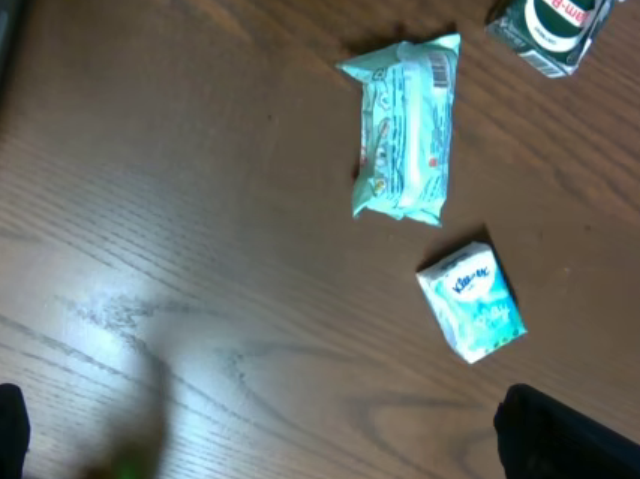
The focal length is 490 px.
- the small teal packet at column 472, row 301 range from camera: 34.1 cm
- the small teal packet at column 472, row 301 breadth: 5.4 cm
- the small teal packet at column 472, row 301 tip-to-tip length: 7.6 cm
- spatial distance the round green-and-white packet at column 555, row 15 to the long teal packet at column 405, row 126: 12.0 cm
